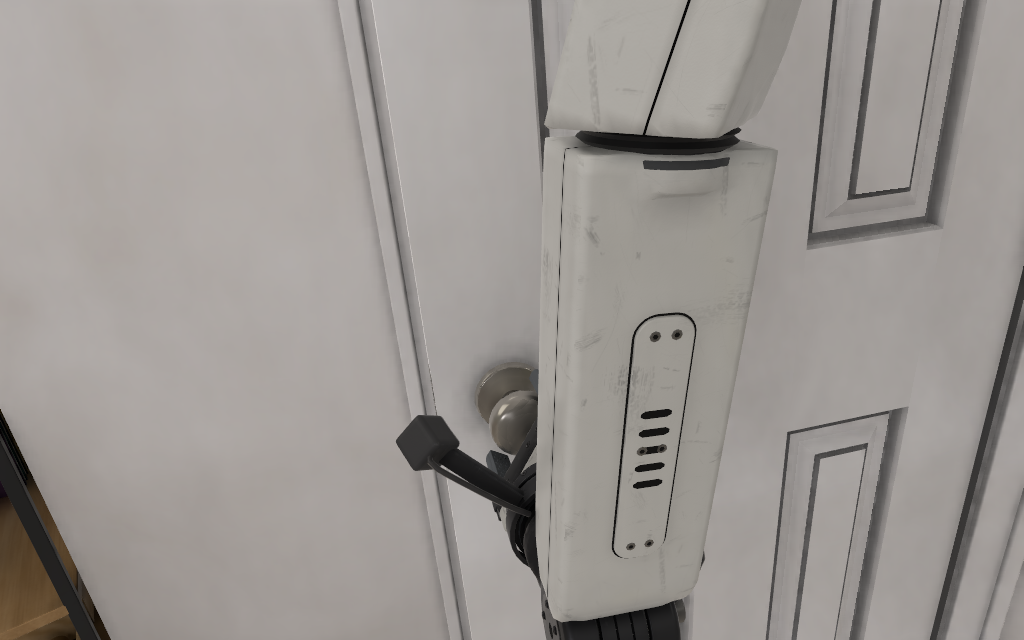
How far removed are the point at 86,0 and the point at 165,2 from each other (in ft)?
0.289

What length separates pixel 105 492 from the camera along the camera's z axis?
34.50 inches

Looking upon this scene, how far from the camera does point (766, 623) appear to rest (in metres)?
0.693

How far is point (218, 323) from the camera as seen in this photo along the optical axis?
0.734 m

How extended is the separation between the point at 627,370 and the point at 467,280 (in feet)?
0.909

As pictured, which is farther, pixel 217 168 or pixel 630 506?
pixel 217 168

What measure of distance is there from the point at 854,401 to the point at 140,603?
109.8 centimetres

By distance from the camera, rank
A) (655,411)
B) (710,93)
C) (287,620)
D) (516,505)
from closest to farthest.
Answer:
(710,93) → (655,411) → (516,505) → (287,620)

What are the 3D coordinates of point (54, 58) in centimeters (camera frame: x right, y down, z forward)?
(-49.3, -28.2, 63.2)

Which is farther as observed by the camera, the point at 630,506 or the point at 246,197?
the point at 246,197

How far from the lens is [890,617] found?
2.428 feet

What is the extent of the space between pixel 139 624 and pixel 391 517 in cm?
54.2

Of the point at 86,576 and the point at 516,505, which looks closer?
the point at 516,505

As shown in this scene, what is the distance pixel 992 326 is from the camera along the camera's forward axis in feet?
1.973

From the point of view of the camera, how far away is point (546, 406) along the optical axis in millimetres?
236

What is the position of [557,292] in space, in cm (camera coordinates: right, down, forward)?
(1.6, -1.0, 20.5)

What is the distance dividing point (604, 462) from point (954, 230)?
52.1 cm

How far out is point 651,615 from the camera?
0.885 feet

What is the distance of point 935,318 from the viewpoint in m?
0.581

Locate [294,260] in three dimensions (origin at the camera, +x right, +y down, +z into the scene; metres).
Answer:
(-0.255, -0.070, 0.686)

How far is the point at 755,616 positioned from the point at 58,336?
94.7 cm

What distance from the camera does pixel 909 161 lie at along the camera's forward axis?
1.683 feet

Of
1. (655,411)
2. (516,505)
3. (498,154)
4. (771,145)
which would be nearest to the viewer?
(655,411)
